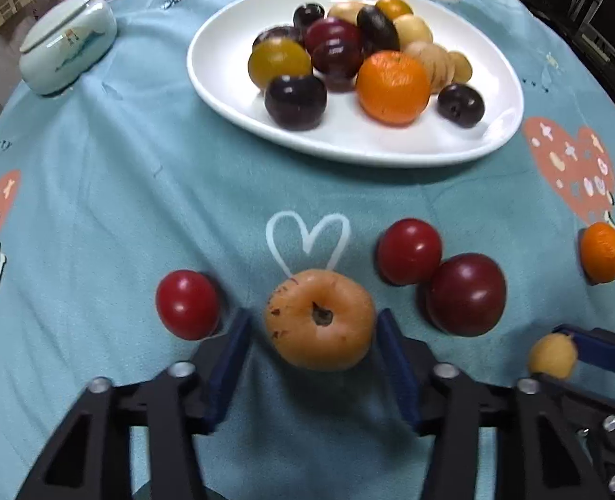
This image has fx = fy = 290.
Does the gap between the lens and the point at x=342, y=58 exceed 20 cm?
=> Nope
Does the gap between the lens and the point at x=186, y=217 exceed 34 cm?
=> Nope
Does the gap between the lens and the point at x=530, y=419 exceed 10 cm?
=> Nope
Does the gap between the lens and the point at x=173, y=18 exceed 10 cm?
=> Yep
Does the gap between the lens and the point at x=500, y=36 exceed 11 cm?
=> Yep
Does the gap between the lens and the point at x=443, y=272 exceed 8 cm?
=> Yep
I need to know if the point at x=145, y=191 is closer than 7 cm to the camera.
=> Nope
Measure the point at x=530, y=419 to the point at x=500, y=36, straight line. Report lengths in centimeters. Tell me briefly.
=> Around 40.2 cm.
